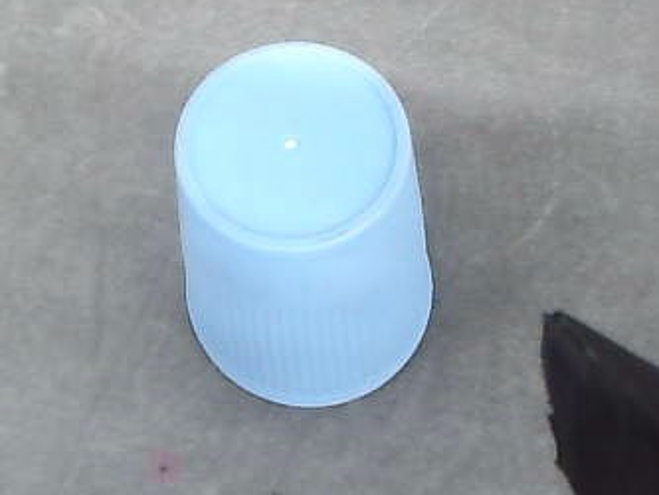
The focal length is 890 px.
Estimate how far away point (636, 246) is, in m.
0.30
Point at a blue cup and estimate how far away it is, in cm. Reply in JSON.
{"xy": [297, 173], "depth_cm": 20.9}
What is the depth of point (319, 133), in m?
0.21
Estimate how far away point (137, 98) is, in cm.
34.7
